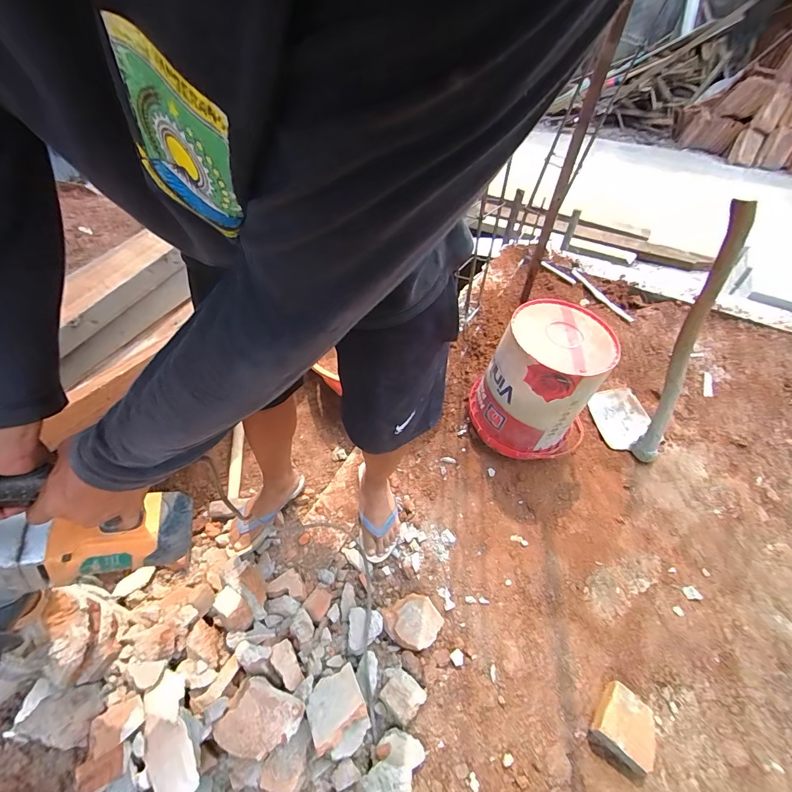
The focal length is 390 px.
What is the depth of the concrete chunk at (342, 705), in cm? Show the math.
Endpoints: (325, 676), (348, 757)
Real size ~ 16.2 cm
Size in pixels = sqrt((348 - 325)**2 + (757 - 676)**2) = 84 px
Depth = focal length * real size / size in pixels = 390 * 16.2 / 84 = 75.2 cm
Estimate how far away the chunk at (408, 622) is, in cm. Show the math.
Endpoints: (389, 637), (438, 610)
Real size ~ 12.8 cm
Size in pixels = sqrt((438 - 389)**2 + (637 - 610)**2) = 56 px
Depth = focal length * real size / size in pixels = 390 * 12.8 / 56 = 89.1 cm
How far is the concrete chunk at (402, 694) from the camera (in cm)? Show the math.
Endpoints: (387, 669), (426, 700)
Real size ~ 10.3 cm
Size in pixels = sqrt((426 - 387)**2 + (700 - 669)**2) = 50 px
Depth = focal length * real size / size in pixels = 390 * 10.3 / 50 = 80.3 cm
